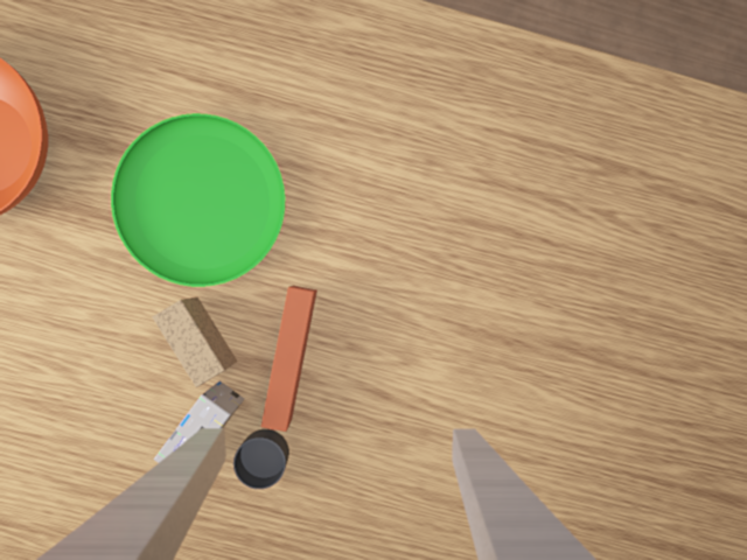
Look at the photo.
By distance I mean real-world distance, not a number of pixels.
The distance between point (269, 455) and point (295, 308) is 135 mm.
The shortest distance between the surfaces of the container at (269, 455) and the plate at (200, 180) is 130 mm.
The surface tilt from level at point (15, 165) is 0 deg.
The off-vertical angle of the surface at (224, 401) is 0 deg.
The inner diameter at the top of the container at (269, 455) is 41 mm.
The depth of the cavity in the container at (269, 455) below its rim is 19 mm.
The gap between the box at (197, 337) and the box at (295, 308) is 35 mm.
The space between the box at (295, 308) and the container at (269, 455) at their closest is 11 mm.
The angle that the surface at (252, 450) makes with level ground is 0 deg.
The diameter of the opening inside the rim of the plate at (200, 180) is 139 mm.
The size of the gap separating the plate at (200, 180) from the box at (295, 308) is 32 mm.
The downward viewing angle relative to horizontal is 88 deg.
